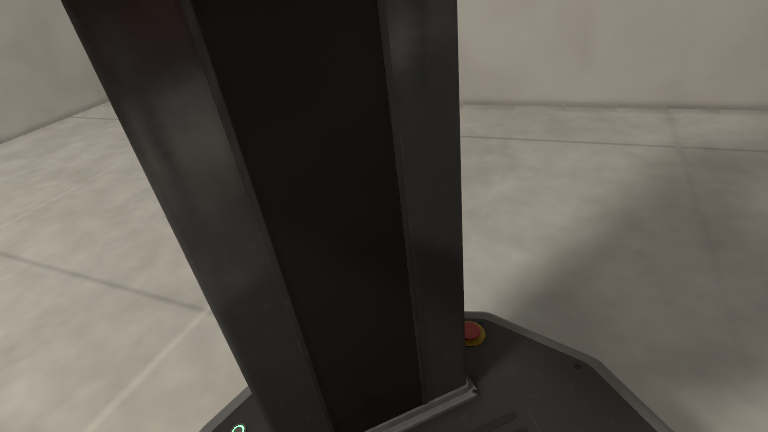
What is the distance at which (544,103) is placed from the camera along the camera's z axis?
6.698 feet

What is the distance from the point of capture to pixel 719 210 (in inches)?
47.97

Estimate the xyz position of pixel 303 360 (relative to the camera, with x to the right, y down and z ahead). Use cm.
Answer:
(-7.9, 14.1, 41.3)

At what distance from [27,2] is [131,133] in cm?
342.5

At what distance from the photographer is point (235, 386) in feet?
3.011

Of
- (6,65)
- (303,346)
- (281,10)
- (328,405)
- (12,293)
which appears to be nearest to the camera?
(281,10)

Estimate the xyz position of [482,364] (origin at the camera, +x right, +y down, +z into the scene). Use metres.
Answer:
(0.137, 0.207, 0.587)

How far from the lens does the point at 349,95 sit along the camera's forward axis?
302mm

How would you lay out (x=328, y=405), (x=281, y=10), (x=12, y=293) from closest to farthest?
1. (x=281, y=10)
2. (x=328, y=405)
3. (x=12, y=293)

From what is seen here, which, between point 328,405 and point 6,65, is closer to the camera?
point 328,405

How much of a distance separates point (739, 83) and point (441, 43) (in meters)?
2.012

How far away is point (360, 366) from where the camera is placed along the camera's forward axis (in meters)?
0.448

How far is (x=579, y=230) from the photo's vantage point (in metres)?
1.220

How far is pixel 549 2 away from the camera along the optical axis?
180.6 centimetres

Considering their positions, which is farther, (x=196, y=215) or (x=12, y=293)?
(x=12, y=293)

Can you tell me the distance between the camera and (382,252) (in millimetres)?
384

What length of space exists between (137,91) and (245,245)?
0.427 feet

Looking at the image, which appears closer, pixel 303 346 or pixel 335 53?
pixel 335 53

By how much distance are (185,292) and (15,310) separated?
0.512 meters

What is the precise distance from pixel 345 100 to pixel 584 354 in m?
0.498

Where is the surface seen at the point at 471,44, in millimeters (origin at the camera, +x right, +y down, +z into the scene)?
(420, -823, 2024)

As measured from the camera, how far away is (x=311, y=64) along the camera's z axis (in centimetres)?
28.2

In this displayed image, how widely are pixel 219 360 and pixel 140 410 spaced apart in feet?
0.581
